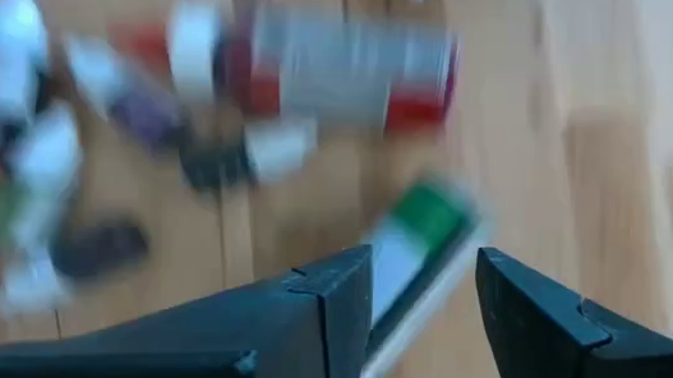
- Teleop check — nudging the hand 1.8 cm forward, would it still be short of the green food coloring bottle @ (414, 238)?
= Yes.
- Could you tell me the side and height adjustment to line the gripper up with the red neighbour @ (319, 65)? Answer in cm. Just the number. Count right and down as positive.
= [-3.4, -4.7]
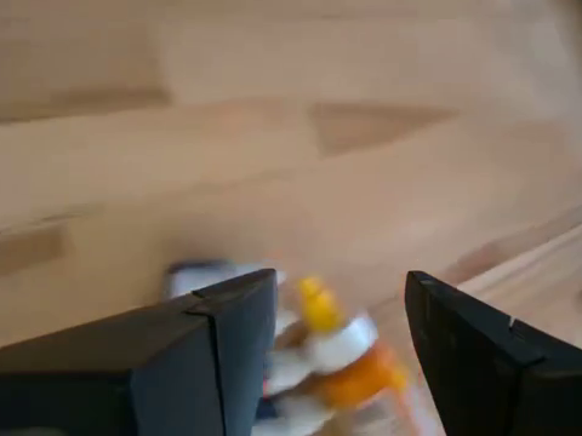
- Teleop check — nudging the hand 10 cm forward, would it still be short of the yellow cap @ (320, 308)?
= No.
- Could you tell me the side and height adjustment to line the gripper up with the yellow cap @ (320, 308)? Answer in cm. Just the number. Use signs: + is right and down.
= [-0.5, +4.7]
